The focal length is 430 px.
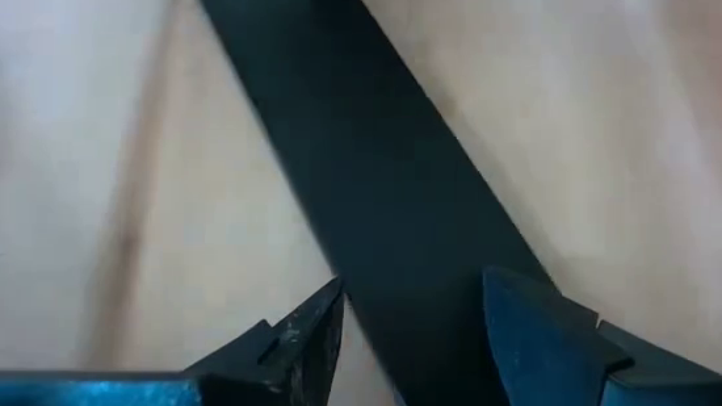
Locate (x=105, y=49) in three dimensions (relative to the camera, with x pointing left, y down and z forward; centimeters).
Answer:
(8.6, -5.1, 14.5)

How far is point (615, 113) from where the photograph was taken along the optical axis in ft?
0.468

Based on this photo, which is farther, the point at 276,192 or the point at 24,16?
the point at 24,16

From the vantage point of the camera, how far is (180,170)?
129mm

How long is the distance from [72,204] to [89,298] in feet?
0.095

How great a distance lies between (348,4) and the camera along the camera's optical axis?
0.154 m

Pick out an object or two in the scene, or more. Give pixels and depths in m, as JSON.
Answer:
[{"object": "flat black strip", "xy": [361, 196], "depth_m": 0.125}]

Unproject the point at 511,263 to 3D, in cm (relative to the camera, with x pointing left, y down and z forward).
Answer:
(-4.3, 1.7, 11.9)

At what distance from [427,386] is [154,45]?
0.138 m

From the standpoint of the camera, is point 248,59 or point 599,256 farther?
point 248,59

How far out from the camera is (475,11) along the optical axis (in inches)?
6.22

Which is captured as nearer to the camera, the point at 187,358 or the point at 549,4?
the point at 187,358

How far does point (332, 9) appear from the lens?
0.500ft

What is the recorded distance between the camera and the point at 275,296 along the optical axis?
0.379 ft

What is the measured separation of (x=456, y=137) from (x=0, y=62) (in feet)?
0.491

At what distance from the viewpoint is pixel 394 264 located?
11.8 cm

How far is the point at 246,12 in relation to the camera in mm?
150

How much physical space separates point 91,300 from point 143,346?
2.0 centimetres
